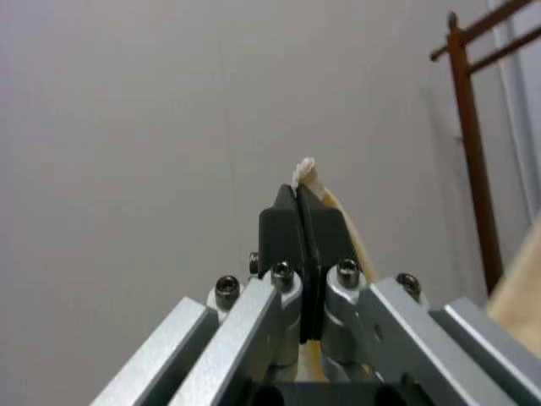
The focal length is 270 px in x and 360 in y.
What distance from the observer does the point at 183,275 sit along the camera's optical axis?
0.706 m

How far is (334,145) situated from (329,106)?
0.095m

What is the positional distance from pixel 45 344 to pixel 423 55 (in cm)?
130.0

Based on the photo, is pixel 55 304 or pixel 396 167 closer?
pixel 55 304

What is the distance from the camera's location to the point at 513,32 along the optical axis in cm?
100.8

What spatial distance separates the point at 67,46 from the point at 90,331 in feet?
1.679

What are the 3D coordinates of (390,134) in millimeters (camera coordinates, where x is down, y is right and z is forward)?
(-176, 413, 920)

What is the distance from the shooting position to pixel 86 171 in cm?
64.8

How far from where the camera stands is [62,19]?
654 millimetres

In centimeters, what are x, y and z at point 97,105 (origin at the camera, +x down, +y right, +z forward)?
(-18.2, -41.6, 66.4)

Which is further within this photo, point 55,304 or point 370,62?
point 370,62

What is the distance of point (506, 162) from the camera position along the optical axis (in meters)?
1.011

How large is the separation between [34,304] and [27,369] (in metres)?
0.104

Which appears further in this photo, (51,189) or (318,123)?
(318,123)

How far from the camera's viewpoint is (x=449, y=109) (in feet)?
3.257

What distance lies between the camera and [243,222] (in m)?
0.759

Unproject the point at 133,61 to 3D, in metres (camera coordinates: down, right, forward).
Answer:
(-0.275, -0.346, 0.698)

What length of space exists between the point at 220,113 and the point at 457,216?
831mm

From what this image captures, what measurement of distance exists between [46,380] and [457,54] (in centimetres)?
126.1

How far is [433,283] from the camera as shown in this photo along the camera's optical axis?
34.33 inches

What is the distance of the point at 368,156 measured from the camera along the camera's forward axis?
0.889 m
